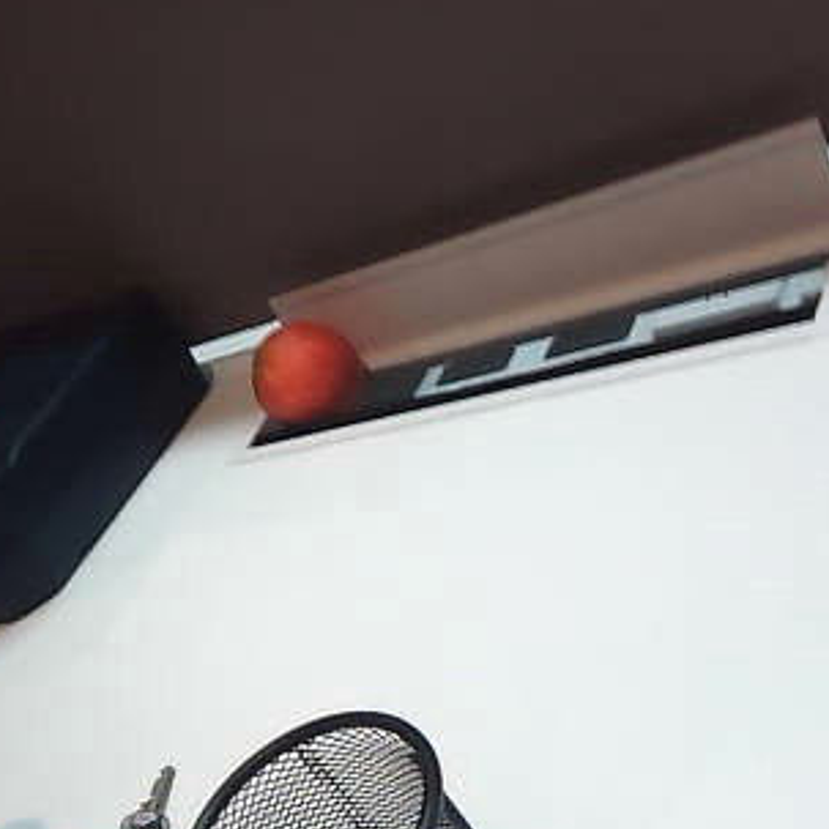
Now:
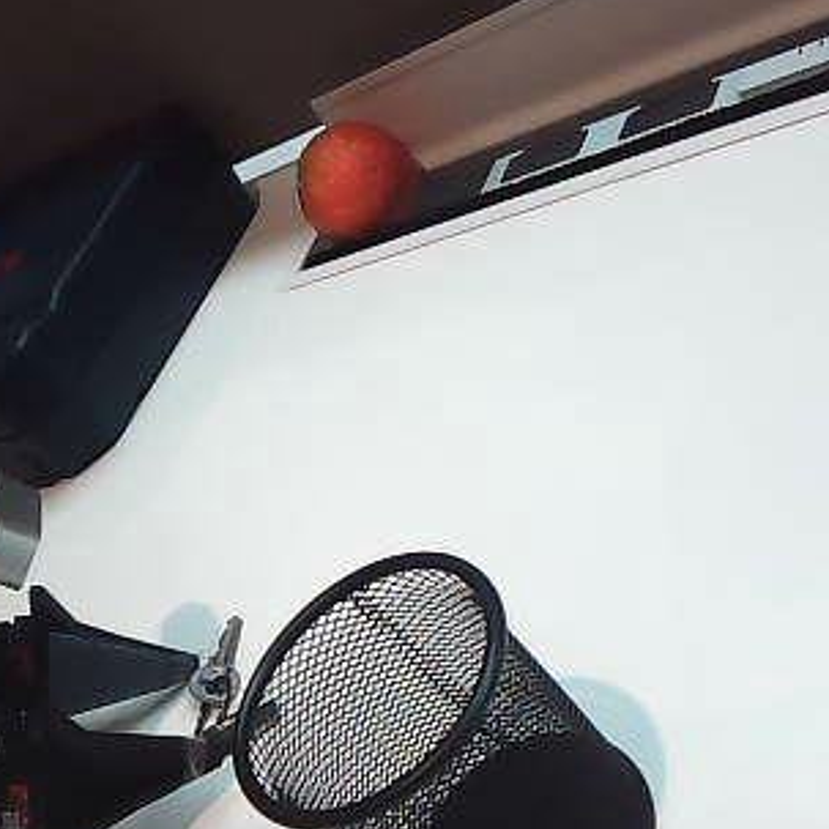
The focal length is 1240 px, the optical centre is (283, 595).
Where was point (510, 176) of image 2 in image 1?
[444, 382]
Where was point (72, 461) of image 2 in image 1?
[14, 606]
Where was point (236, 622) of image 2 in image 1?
[169, 771]
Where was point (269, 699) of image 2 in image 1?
out of view
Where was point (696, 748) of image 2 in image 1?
out of view
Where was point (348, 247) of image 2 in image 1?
[295, 431]
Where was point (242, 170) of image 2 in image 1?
[198, 352]
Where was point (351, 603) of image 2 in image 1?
[296, 754]
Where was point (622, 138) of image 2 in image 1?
[548, 358]
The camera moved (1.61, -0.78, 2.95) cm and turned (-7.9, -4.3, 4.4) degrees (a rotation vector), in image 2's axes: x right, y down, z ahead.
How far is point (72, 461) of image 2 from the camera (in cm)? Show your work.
Same point in image 1: (14, 606)
Lens distortion: small
Without the rotation = (14, 606) rotated by (7.9, 4.3, -4.4) degrees = (104, 452)
Parallax in x = 104 - 72 = 32 px
Pixels from centre = 104 - 283 = -179 px
Depth = (focal length · move right - pixels from centre · move ahead) / parallax = (1240 · 1.61 - (-179) · 2.95) / 32 = (1996.4 - (-528.05)) / 32 = 2524.45 / 32 = 78.9 cm
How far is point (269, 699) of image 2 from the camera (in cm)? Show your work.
Same point in image 1: out of view, so can't triangulate
Estimated depth ≈ 37.5 cm
